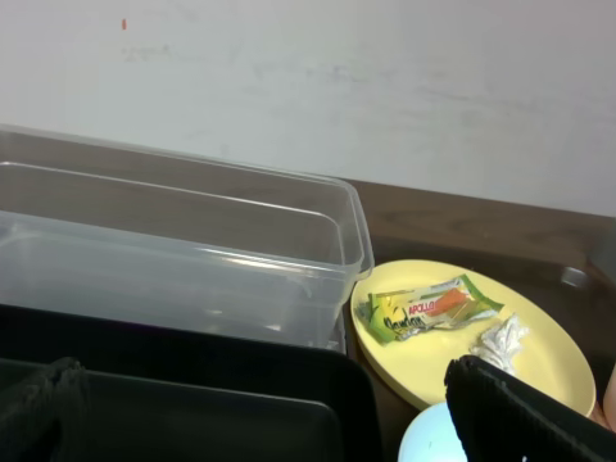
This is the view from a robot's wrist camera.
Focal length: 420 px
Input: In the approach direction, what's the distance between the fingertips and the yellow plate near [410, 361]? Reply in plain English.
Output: Estimated 177 mm.
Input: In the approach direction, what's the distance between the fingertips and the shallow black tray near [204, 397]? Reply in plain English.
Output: Estimated 127 mm.
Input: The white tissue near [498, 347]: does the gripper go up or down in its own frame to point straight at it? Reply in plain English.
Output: To aim directly at the white tissue near [498, 347], the end effector must shift, in its own frame, down.
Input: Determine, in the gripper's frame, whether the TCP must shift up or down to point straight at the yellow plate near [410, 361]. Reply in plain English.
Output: For pointing at the yellow plate near [410, 361], the required vertical shift in the end effector's frame is down.
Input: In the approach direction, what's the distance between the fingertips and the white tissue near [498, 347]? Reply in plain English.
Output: Estimated 191 mm.
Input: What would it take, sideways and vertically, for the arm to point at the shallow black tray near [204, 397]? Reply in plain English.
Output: Needs 40 mm left and 146 mm down to point at the shallow black tray near [204, 397].
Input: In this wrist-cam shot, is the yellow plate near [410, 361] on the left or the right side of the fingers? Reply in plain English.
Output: right
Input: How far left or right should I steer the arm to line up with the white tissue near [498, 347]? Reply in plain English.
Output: Looks like 189 mm right.
